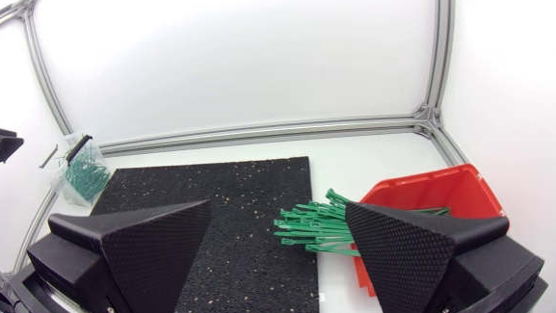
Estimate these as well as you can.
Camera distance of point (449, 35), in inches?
13.5 inches

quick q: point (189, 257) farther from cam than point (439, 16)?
No

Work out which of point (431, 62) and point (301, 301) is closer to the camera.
Point (301, 301)

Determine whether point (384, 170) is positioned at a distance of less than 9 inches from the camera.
No

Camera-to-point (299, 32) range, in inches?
17.3 inches

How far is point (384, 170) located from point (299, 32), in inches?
14.6 inches

